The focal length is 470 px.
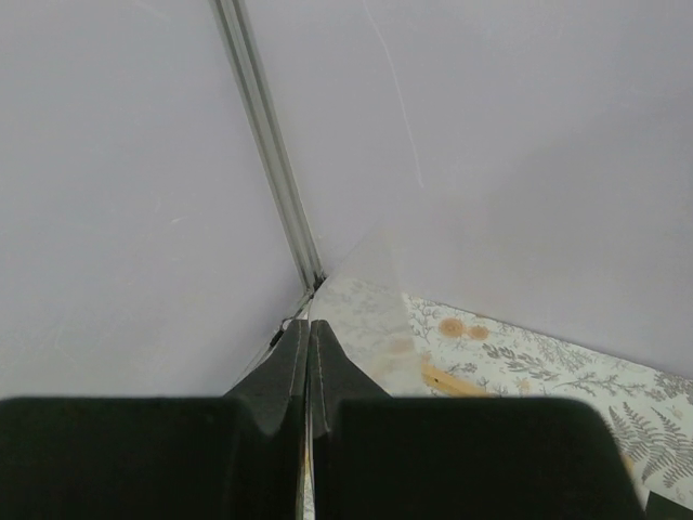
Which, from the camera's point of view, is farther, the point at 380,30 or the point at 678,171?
the point at 380,30

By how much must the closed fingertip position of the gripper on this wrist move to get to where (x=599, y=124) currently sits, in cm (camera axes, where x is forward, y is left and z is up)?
(31.8, -25.6, 15.3)

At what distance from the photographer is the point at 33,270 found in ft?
1.482

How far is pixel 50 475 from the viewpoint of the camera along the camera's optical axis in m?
0.030

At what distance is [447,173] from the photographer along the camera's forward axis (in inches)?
23.37

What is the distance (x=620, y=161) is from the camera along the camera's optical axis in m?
0.481

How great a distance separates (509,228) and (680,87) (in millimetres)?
232

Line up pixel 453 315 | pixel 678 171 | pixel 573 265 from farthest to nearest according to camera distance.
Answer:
pixel 453 315
pixel 573 265
pixel 678 171

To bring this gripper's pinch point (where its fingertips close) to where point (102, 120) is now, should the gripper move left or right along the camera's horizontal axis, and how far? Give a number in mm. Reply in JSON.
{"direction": "left", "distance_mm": 248}

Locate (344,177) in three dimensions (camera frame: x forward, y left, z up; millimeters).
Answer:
(687, 4, 122)

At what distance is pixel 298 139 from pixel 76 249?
33.8 cm

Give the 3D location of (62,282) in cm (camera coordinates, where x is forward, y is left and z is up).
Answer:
(48.1, 30.6, -2.4)

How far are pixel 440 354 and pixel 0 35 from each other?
0.639 m

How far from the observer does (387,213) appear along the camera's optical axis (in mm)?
697

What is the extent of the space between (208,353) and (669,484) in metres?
0.604

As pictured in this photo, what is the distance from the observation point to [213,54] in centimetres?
58.3

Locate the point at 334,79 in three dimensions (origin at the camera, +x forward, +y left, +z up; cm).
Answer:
(58.1, 1.6, 22.4)

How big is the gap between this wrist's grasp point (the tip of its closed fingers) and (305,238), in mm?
679

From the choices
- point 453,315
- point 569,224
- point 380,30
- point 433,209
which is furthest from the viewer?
point 453,315

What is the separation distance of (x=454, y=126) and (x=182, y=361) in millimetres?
482

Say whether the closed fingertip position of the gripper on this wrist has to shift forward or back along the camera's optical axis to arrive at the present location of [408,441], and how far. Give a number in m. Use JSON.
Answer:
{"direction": "back", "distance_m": 0.115}

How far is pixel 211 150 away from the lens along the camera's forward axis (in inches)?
24.28

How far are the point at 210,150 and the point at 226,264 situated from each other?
0.173m

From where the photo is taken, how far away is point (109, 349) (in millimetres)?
549

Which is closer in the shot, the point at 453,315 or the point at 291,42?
the point at 291,42

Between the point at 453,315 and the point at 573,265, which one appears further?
the point at 453,315

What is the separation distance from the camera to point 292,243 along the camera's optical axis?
818 mm
